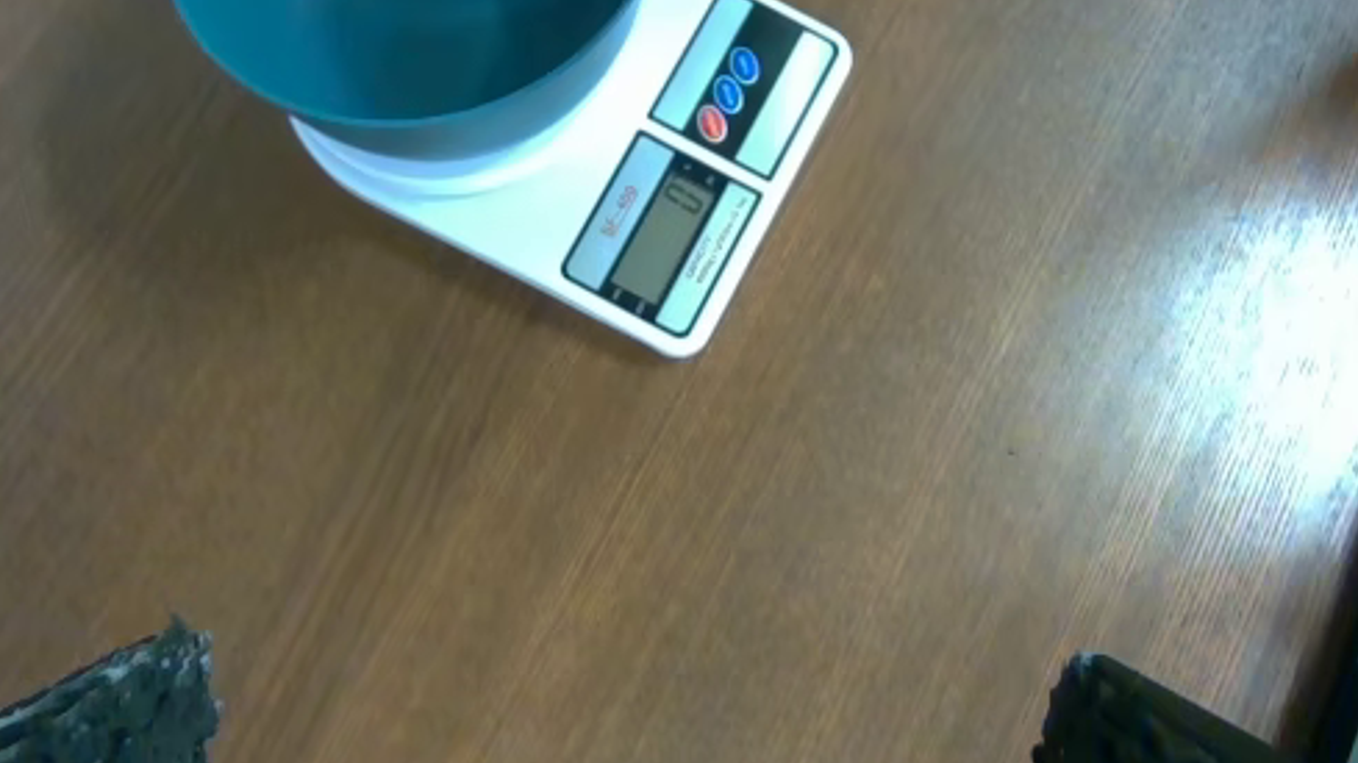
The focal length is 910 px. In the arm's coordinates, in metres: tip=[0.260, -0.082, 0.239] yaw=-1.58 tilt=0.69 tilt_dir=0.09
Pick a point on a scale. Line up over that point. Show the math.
Scale: at (620, 209)
Going straight down, the gripper lands at: (693, 618)
Error right in the image: about -0.028 m
Error up in the image: about 0.155 m
Image right, in the arm's axes = (cos(yaw), sin(yaw)) = (cos(-1.58), sin(-1.58)) = (-0.009, -1.000)
Image up, in the arm's axes = (-sin(yaw), cos(yaw)) = (1.000, -0.009)
Move = error right * image right + error up * image up = -0.028 * (-0.009, -1.000) + 0.155 * (1.000, -0.009) = (0.155, 0.027) m
Target = tip + move = (0.260, -0.082) + (0.155, 0.027) = (0.415, -0.055) m
Length of the move = sqrt(0.155^2 + 0.027^2) = 0.157 m
Lined up before moving (within 0.02 m)? 0.157 >= 0.02, so no
